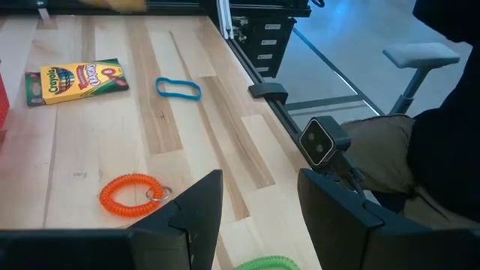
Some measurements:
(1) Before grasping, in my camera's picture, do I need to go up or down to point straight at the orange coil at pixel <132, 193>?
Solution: down
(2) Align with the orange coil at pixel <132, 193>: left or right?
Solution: left
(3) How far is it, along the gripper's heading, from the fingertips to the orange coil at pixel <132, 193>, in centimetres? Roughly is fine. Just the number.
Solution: 11
